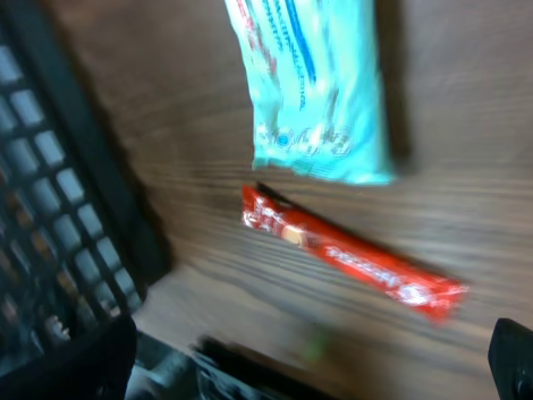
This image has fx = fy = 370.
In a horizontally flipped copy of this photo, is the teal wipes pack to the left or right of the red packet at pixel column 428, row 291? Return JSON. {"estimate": "right"}
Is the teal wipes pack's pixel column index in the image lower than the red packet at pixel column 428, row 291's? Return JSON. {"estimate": "yes"}
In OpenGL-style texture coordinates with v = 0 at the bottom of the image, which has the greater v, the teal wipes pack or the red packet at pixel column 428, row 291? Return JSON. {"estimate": "the teal wipes pack"}
